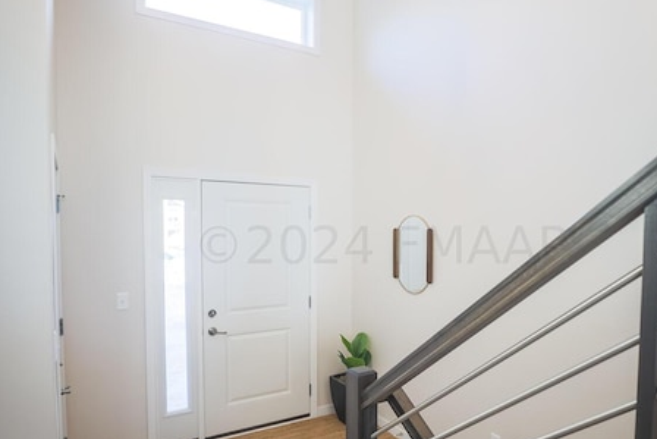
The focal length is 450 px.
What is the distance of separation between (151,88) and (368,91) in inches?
66.7

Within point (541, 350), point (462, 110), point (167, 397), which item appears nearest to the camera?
point (541, 350)

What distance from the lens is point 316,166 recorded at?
405cm

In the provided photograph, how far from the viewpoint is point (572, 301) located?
2.21m

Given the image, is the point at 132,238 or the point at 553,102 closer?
the point at 553,102

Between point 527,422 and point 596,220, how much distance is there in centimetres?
212

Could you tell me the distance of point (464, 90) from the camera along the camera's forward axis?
2964 mm

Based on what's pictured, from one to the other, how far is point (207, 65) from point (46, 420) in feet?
8.84

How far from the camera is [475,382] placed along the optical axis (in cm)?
276

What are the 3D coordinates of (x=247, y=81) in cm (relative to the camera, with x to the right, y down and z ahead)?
(-63, -110, 380)

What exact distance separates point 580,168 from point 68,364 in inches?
135

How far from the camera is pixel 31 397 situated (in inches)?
70.1

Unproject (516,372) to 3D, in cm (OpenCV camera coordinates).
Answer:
(110, 89, 247)

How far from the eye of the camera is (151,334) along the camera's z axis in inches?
136

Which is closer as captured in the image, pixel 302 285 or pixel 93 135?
pixel 93 135

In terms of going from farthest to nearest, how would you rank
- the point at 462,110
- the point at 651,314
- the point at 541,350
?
the point at 462,110 > the point at 541,350 > the point at 651,314

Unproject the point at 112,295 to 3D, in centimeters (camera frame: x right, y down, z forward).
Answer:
(-149, 54, 337)

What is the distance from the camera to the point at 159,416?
346 centimetres

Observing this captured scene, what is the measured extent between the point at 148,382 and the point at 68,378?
1.63ft

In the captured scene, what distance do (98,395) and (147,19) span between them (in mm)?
2677

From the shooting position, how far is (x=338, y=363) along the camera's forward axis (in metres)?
4.12

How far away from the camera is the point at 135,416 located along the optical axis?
134 inches

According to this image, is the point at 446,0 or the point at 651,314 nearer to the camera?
the point at 651,314
